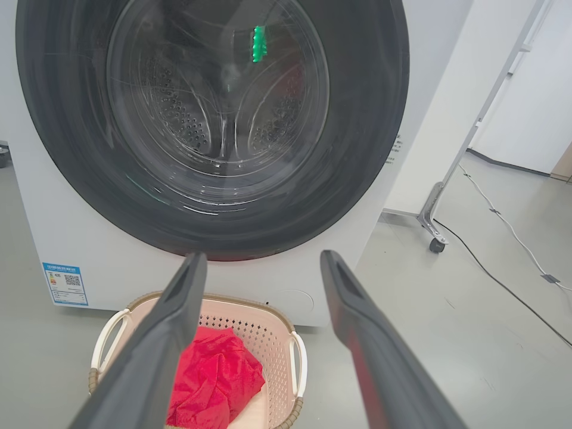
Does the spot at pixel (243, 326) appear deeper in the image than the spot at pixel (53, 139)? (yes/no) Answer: yes
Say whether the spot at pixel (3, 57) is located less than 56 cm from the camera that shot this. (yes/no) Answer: yes
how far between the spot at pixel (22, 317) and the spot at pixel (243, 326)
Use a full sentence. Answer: The Euclidean distance from the spot at pixel (22, 317) to the spot at pixel (243, 326) measures 40.8 cm.
